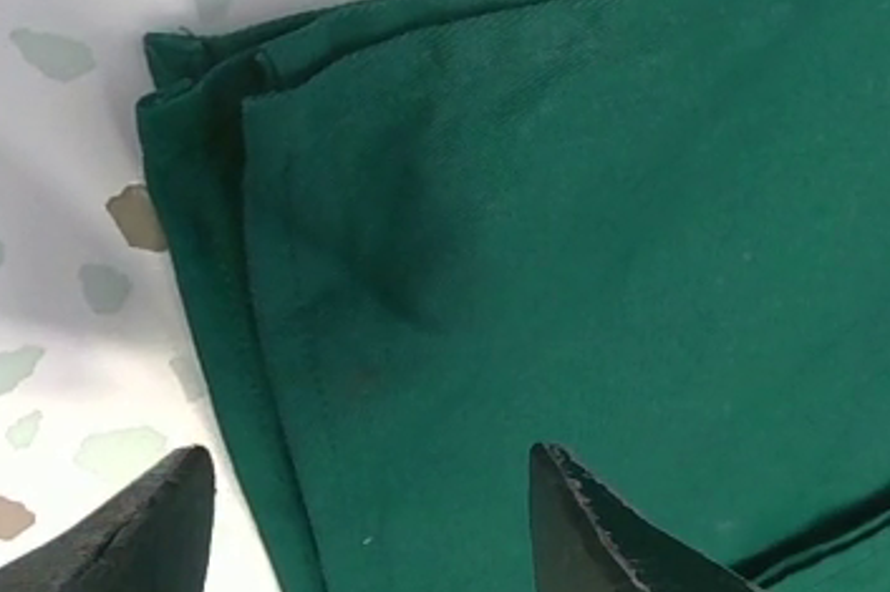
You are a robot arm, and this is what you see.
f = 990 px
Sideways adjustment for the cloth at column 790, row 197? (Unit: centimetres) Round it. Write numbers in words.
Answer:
right eight centimetres
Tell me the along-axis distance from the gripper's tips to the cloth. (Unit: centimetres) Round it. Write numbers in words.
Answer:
six centimetres
